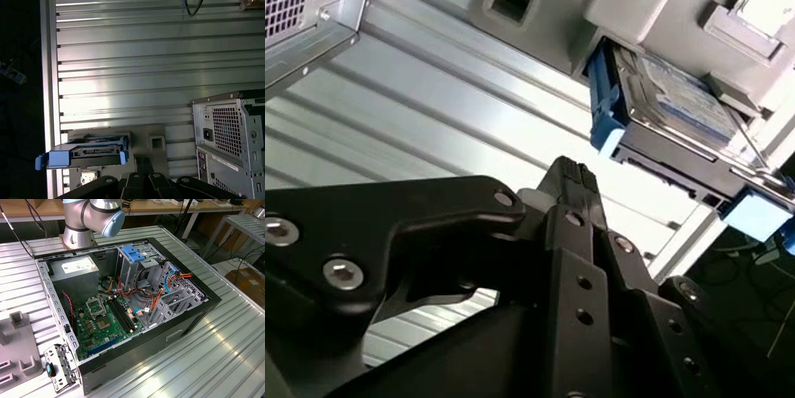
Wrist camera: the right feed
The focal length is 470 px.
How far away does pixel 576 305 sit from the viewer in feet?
0.28

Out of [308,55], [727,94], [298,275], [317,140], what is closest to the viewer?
[298,275]

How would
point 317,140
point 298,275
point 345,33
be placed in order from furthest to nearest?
point 317,140, point 345,33, point 298,275

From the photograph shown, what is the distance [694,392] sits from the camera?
76 millimetres

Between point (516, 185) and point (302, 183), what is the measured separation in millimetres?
193

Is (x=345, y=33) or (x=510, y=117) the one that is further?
(x=510, y=117)

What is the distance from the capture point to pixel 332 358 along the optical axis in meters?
0.07

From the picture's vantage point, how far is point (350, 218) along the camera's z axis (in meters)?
0.08

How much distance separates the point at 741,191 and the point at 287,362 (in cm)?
20.5

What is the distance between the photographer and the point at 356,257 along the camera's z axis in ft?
0.25

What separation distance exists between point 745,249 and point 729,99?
1.23 metres

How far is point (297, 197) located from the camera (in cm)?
8.2

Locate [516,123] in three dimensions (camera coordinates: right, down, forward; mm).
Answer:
(-11, -60, 376)

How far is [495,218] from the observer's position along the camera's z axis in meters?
0.11

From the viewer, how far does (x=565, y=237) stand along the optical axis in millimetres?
114

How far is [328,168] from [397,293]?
1.156ft

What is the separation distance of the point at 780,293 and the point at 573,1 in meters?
1.47

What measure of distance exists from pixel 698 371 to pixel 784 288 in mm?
1613

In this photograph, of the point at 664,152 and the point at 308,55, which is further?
the point at 308,55

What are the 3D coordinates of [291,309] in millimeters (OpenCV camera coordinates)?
(-35, 16, 68)

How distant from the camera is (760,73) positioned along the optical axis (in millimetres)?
333

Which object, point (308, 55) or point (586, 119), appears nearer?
point (308, 55)

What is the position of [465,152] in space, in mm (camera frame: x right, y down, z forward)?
(-54, -38, 394)
